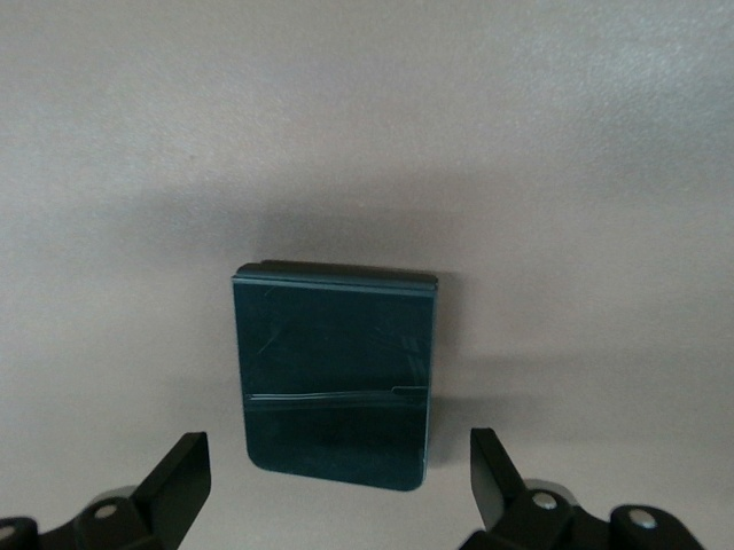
Which is closer: the spot at (587, 164), the spot at (210, 348)?
Answer: Should be the spot at (587, 164).
What depth does the camera see the spot at (306, 347) at?
Answer: The spot at (306, 347) sits about 5.6 inches away.
What is the distance between the camera and the spot at (80, 45)?
Answer: It's about 6.1 inches away.
